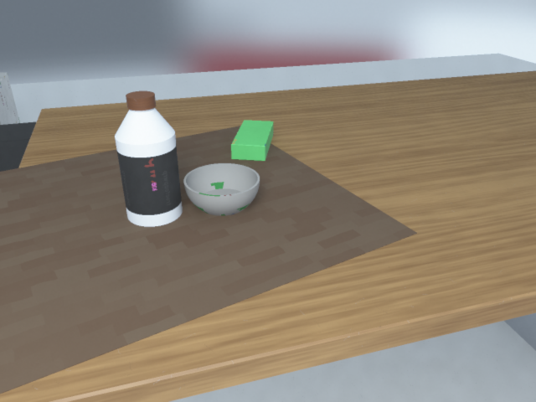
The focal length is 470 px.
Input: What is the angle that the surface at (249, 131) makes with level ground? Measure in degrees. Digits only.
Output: 0
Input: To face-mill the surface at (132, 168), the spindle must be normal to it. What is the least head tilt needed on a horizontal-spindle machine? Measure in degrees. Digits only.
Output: 0
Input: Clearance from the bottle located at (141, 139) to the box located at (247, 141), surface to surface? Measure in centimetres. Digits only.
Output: 14.9
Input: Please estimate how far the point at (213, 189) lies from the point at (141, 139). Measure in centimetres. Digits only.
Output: 14.3
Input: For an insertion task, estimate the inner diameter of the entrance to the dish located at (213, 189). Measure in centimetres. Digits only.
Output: 8.7
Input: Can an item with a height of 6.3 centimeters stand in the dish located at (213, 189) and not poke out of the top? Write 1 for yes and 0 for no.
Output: 0
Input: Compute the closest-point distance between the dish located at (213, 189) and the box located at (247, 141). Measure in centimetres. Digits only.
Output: 9.3
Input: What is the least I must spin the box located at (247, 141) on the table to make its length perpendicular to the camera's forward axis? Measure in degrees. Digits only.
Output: 83
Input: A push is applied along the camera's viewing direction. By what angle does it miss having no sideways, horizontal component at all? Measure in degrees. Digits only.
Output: 62
